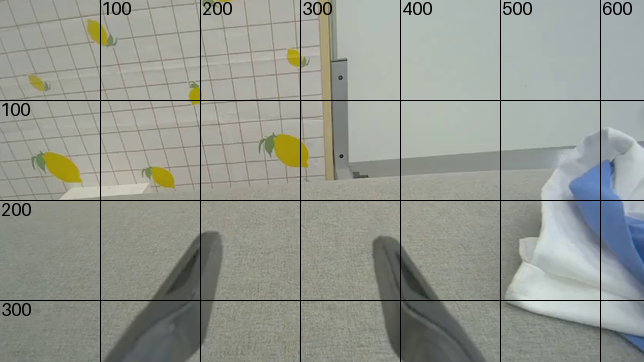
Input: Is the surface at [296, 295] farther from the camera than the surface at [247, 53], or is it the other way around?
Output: surface at [247, 53]
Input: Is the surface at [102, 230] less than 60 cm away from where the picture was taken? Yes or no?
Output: Yes
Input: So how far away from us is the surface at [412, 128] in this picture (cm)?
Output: 110.4
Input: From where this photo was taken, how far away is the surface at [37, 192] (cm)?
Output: 94.7
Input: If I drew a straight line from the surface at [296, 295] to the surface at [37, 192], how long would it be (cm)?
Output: 101.0
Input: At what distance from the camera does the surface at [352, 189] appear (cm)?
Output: 41.2
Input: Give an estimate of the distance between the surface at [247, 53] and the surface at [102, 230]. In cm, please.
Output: 58.2
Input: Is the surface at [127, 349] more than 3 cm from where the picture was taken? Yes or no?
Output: Yes
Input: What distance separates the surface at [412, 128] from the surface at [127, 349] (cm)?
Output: 109.1
